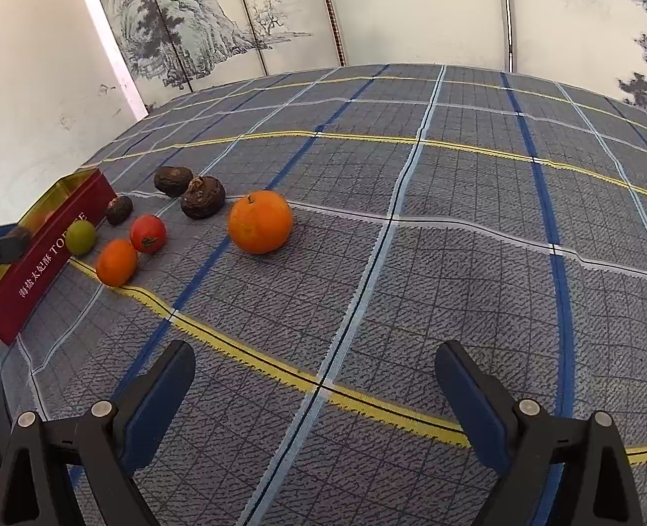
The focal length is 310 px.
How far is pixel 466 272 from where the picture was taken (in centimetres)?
14.8

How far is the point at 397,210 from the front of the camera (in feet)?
0.626

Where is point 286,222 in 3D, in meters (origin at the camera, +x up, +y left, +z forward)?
(0.023, 0.022, 0.177)

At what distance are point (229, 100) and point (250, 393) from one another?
0.539 meters

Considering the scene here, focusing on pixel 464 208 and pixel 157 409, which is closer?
pixel 157 409

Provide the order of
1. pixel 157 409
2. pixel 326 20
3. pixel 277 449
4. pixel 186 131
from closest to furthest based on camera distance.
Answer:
pixel 157 409 → pixel 277 449 → pixel 186 131 → pixel 326 20

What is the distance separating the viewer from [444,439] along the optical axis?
0.098 metres

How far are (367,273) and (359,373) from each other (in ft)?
0.183

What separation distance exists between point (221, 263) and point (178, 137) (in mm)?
339

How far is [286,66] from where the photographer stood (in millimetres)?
985

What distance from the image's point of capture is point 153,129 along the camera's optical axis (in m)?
0.518

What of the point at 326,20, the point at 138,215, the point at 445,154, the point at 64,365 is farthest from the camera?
the point at 326,20

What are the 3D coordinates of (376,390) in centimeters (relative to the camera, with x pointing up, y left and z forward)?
(-5.3, -2.2, 11.9)

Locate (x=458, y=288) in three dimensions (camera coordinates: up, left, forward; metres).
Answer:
(-0.013, -0.068, 0.143)

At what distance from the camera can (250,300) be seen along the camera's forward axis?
0.165 m

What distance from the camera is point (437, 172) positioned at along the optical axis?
21.0cm

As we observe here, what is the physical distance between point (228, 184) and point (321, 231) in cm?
12.1

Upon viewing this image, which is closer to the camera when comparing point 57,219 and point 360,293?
point 360,293

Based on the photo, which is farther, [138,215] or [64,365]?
[138,215]

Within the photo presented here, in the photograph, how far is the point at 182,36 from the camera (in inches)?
41.36

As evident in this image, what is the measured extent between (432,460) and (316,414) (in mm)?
52

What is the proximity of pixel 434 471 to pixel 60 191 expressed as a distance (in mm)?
560

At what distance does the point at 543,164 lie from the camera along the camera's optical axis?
0.196 meters
